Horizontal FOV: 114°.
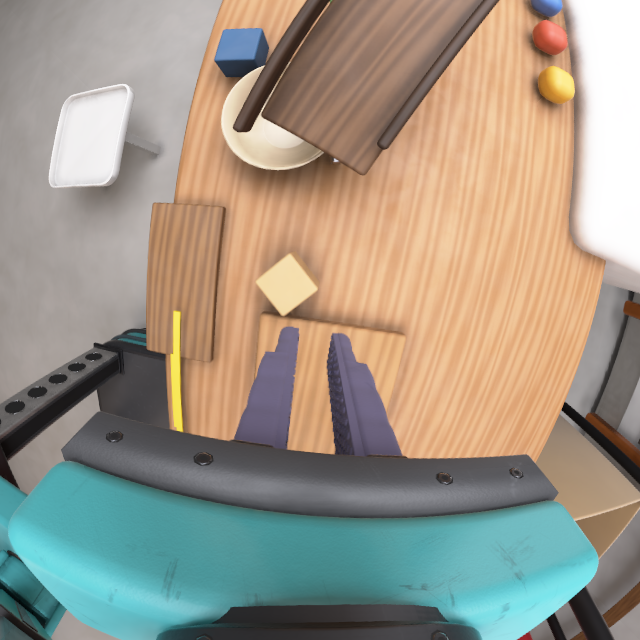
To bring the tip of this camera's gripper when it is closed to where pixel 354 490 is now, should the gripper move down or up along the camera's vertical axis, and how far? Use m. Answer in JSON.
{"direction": "down", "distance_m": 0.020}

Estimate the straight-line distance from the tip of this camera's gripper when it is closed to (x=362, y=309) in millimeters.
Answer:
193

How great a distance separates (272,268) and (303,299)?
0.152 feet

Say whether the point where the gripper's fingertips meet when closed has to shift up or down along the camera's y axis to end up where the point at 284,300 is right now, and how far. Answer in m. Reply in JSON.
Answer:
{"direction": "up", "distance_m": 0.038}

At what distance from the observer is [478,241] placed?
36.2cm

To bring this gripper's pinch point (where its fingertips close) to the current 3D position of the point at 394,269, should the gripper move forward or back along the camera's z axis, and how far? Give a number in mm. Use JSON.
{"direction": "forward", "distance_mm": 168}

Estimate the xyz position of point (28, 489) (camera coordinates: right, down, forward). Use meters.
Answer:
(-2.593, 1.508, 1.711)

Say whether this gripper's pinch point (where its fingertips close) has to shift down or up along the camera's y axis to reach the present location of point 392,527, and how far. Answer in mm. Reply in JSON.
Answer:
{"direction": "down", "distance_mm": 23}

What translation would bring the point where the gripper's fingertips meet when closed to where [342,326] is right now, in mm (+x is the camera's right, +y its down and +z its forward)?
(31, -10, 170)

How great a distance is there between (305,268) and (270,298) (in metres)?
0.051

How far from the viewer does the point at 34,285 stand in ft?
4.010

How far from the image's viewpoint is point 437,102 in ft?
1.041

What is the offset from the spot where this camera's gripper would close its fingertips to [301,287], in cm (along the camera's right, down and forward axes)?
(-1.5, -5.2, 12.7)

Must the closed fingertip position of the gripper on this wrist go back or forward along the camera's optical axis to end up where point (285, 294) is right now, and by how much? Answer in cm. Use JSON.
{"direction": "forward", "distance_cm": 12.9}

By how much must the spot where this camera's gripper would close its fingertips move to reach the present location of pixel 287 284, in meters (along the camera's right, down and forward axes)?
(-0.030, -0.055, 0.127)

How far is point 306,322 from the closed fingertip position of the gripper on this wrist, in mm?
170

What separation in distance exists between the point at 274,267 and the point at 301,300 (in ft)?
0.148

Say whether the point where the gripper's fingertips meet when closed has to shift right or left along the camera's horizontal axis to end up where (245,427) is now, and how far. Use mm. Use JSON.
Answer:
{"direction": "left", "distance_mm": 19}

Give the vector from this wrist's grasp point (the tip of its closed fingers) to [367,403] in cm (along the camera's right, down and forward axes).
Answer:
(2.3, 1.5, -8.5)

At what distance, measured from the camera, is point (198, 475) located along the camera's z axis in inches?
2.37
